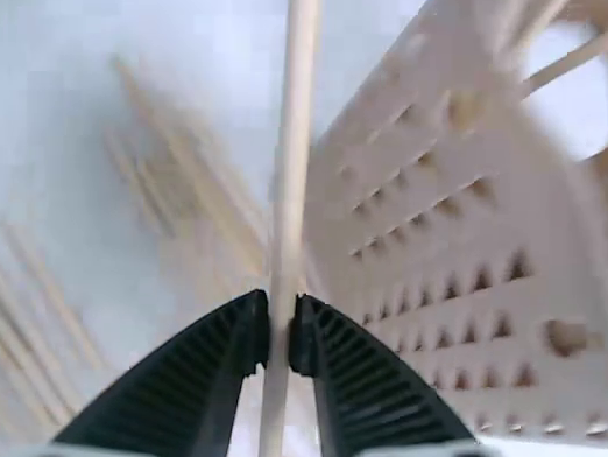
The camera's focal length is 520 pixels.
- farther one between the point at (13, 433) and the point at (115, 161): point at (115, 161)
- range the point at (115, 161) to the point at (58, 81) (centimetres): 5.0
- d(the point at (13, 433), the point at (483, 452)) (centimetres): 20.6
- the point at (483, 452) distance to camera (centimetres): 7.9
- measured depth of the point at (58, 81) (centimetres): 26.4
